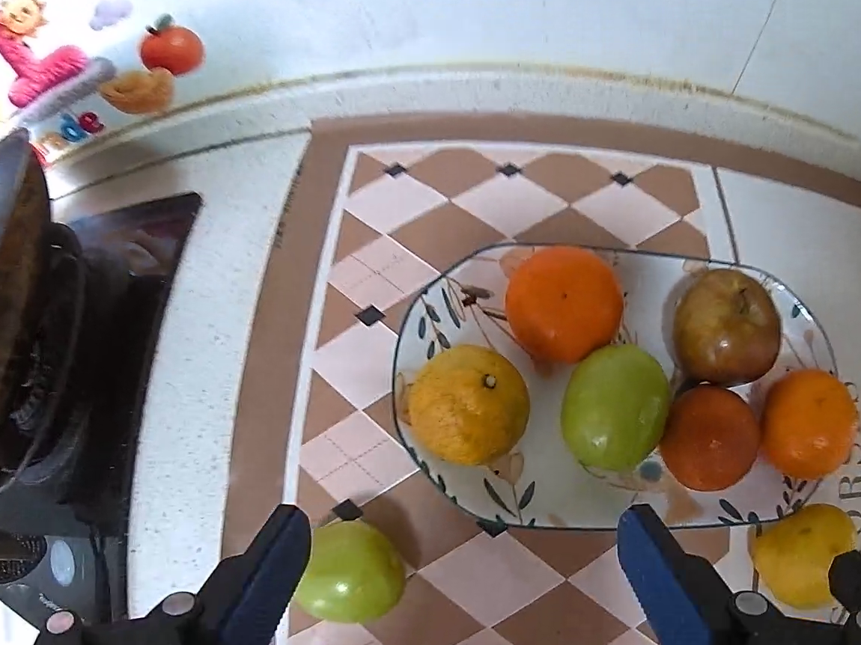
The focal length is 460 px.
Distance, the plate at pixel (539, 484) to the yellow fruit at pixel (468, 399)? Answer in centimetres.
7.2 centimetres
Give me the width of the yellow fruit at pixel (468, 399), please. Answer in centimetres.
5.6 centimetres
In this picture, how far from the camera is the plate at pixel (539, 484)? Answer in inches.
9.4 inches
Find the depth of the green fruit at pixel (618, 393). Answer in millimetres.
198 millimetres
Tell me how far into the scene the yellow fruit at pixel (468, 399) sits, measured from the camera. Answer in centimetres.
19.8 centimetres
